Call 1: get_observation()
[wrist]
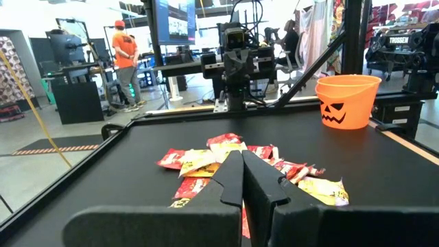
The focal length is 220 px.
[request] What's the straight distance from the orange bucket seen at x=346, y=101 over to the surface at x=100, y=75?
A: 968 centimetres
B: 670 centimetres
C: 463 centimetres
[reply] C
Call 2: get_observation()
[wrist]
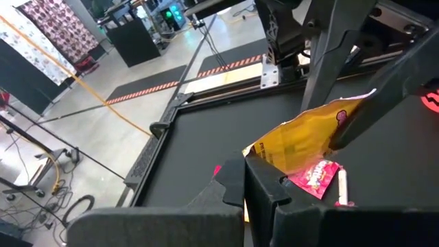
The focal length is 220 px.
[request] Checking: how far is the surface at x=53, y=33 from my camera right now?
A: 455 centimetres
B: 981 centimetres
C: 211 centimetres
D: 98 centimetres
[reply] A
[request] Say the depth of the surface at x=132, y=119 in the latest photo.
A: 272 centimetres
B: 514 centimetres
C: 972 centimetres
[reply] A
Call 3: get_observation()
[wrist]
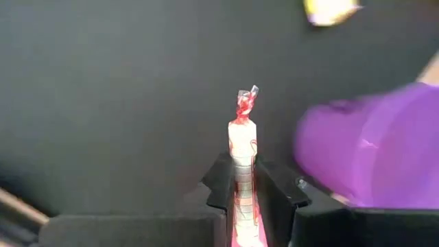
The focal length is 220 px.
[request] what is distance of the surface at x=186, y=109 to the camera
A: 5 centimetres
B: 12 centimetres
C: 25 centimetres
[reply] C
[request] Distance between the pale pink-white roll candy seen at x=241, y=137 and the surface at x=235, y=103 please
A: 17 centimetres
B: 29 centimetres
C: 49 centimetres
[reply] A
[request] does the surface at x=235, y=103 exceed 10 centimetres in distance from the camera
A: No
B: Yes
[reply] B
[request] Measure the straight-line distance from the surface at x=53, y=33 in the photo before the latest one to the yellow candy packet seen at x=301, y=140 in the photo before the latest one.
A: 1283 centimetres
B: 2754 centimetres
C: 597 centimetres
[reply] C
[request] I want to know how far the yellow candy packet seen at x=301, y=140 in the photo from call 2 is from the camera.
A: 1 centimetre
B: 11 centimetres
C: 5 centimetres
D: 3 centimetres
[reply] B
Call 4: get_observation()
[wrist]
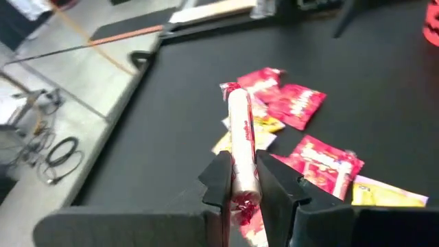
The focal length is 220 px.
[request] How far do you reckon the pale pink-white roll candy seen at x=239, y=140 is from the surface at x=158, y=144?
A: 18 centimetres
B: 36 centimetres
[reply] B
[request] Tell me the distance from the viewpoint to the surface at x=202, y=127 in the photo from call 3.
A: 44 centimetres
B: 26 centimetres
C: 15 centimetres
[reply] B
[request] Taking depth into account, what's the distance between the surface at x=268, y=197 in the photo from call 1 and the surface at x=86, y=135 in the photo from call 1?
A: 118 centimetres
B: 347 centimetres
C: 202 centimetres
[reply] B
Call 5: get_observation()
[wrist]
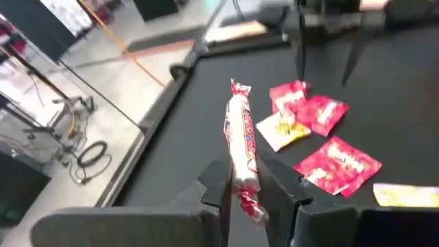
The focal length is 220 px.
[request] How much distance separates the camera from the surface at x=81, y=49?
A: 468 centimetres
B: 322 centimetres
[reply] A
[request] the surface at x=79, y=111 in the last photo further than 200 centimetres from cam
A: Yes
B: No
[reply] A
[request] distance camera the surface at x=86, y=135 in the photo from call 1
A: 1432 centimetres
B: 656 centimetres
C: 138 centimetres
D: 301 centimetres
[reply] D
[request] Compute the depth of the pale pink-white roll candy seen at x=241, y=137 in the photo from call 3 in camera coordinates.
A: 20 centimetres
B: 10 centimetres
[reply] B
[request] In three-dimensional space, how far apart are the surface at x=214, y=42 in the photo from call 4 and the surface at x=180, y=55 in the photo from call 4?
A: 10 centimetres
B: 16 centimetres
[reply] A
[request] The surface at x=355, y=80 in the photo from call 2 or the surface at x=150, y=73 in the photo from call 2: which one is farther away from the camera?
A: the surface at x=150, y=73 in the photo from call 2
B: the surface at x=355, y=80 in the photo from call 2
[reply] A
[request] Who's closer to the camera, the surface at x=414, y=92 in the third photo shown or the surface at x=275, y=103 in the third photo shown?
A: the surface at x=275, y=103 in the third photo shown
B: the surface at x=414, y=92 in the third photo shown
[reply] B
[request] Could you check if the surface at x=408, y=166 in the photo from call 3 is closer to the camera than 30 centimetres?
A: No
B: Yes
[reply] B
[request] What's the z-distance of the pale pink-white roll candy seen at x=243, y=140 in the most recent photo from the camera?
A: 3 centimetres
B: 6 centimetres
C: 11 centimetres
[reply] C
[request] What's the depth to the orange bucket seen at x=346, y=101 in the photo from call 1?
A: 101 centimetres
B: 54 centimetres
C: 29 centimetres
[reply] B
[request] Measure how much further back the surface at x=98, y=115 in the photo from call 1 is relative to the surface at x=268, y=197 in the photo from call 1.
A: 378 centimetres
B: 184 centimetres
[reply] A
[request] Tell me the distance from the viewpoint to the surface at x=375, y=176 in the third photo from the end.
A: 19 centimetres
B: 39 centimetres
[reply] A
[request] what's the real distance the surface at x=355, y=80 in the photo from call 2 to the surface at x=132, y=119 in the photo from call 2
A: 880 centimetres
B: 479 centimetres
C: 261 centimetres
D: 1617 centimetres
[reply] C
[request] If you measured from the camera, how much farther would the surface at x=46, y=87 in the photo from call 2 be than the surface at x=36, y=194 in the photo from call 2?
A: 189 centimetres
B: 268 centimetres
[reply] A
